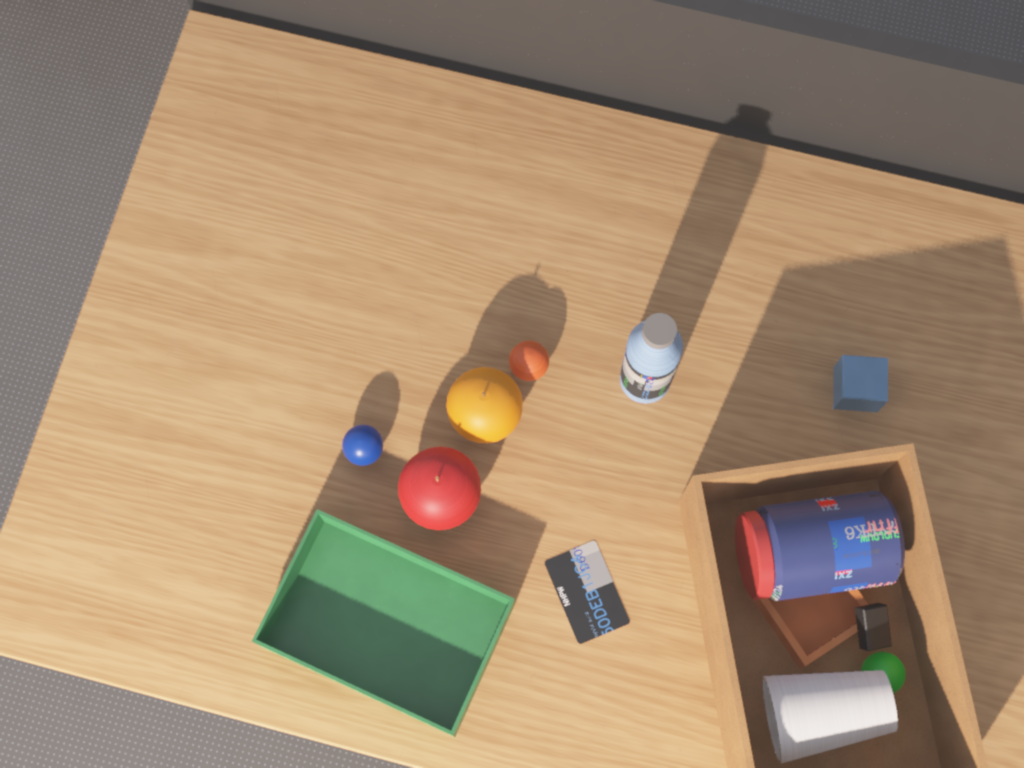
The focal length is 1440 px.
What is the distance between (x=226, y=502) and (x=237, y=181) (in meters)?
0.338

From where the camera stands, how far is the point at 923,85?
52.88 inches

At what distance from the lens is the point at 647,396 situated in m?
1.398

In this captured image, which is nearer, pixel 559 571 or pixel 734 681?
pixel 734 681

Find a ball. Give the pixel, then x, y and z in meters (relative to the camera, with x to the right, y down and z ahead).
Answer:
[362, 444], at (-0.143, 0.058, 1.373)

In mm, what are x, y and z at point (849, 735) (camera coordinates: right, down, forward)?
(295, 307, 1259)

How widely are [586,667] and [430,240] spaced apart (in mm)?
456

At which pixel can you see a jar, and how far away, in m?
(819, 546), 1.264 m

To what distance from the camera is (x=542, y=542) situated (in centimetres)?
138.6

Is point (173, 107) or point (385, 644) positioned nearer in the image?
point (385, 644)

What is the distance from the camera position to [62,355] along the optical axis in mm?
2366

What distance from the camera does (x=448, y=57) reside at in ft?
5.029

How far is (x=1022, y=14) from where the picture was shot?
2526 millimetres

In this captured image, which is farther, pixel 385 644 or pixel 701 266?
pixel 701 266

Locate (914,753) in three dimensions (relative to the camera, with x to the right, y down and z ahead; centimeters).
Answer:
(37.1, 34.0, 132.6)

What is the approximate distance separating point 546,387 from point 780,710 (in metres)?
0.386

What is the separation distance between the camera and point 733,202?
148.1 cm

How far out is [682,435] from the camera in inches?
55.66

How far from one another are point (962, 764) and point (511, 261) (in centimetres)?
63.8
